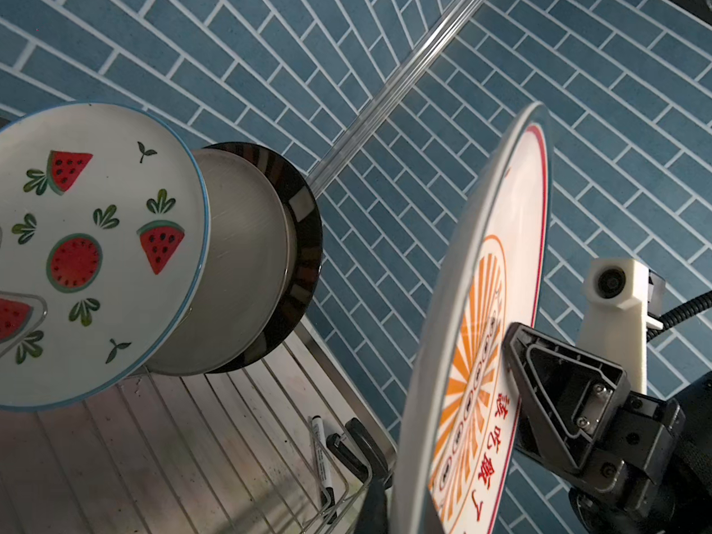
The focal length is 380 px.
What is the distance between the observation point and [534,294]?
211 mm

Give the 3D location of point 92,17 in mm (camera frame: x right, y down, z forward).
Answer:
(-286, -258, 460)

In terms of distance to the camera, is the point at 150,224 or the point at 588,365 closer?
the point at 588,365

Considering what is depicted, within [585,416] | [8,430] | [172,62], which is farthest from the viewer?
[172,62]

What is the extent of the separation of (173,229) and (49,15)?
1.082 ft

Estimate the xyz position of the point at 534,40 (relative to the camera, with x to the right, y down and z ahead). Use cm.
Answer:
(34.9, -40.9, 70.9)

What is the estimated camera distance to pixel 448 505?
0.467 ft

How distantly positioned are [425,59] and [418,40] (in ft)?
0.117

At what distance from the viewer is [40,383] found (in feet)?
0.860

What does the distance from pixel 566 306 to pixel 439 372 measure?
664mm

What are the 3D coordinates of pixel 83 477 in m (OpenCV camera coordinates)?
(-0.198, 0.145, 0.296)

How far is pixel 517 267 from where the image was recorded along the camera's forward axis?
7.18 inches

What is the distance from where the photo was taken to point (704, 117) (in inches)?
22.39

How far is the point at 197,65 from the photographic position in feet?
1.840

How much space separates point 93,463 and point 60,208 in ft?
0.595

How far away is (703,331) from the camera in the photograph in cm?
53.7

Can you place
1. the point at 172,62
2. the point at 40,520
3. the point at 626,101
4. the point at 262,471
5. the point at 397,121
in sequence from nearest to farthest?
the point at 40,520 → the point at 262,471 → the point at 172,62 → the point at 626,101 → the point at 397,121

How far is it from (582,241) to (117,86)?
73.0 centimetres

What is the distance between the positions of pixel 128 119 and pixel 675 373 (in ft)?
2.521

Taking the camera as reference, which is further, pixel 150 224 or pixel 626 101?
pixel 626 101

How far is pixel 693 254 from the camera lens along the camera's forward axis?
0.553 m

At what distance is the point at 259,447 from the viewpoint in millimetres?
433
